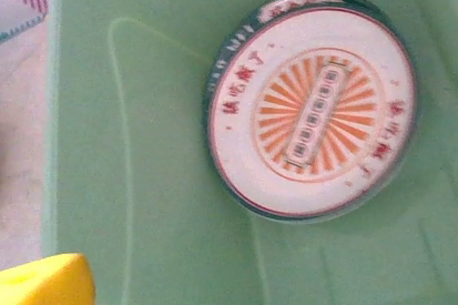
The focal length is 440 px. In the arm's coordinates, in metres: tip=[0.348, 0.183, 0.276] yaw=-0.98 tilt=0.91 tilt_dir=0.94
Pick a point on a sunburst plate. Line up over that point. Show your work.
Sunburst plate: pixel (311, 115)
Going straight down, the gripper lands at: (436, 280)
Gap right in the image ≈ -0.074 m
Gap up in the image ≈ 0.122 m
Image right, in the arm's axes = (cos(yaw), sin(yaw)) = (cos(-0.98), sin(-0.98)) = (0.557, -0.830)
Image up, in the arm's axes = (-sin(yaw), cos(yaw)) = (0.830, 0.557)
Move = gap right × image right + gap up × image up = -0.074 × (0.557, -0.830) + 0.122 × (0.830, 0.557) = (0.060, 0.129) m
New position = tip + move = (0.348, 0.183) + (0.060, 0.129) = (0.408, 0.312) m
Distance to move = √(0.060² + 0.129²) = 0.142 m
Already lined up (within 0.02 m)? 0.142 ≥ 0.02, so no
